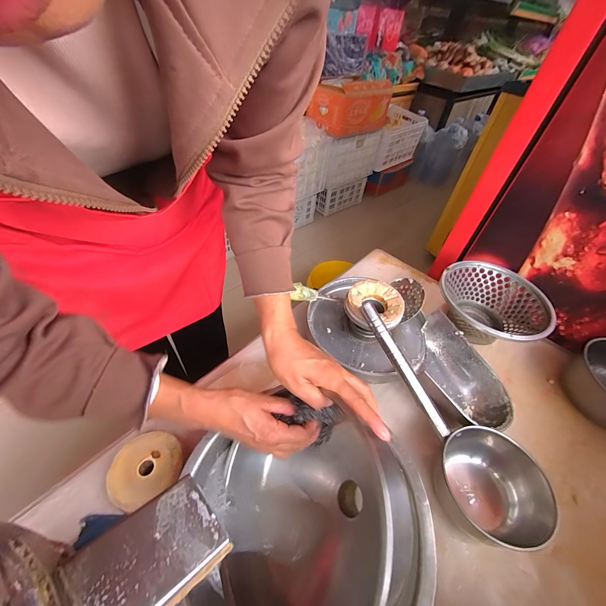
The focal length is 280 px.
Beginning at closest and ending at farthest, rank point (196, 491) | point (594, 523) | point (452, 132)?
point (196, 491) → point (594, 523) → point (452, 132)

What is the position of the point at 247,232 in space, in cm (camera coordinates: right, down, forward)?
(-6.7, -8.7, 34.7)

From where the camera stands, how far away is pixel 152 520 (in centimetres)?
15.6

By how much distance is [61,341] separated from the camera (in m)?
0.278

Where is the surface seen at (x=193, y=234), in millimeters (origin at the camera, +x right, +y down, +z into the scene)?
(-205, -129, 530)

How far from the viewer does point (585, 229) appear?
562 mm

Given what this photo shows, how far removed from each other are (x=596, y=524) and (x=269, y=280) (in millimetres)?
614

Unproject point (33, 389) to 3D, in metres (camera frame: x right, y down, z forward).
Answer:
(-0.243, 0.078, 0.254)

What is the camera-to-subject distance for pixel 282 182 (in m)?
0.344

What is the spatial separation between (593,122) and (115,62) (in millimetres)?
726

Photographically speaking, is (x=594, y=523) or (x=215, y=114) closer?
(x=215, y=114)

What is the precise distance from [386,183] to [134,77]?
2511mm

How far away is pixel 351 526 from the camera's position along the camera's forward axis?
0.360m

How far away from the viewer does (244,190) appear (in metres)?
0.337

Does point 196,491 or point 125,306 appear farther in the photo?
point 125,306

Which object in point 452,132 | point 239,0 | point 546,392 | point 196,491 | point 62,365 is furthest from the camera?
point 452,132

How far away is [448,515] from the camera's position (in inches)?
16.19

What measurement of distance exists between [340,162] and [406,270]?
4.284ft

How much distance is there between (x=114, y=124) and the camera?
212mm

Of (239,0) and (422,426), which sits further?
(422,426)

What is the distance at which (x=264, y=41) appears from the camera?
0.517 feet

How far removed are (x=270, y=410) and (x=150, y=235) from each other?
346mm

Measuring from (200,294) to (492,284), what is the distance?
69.1cm
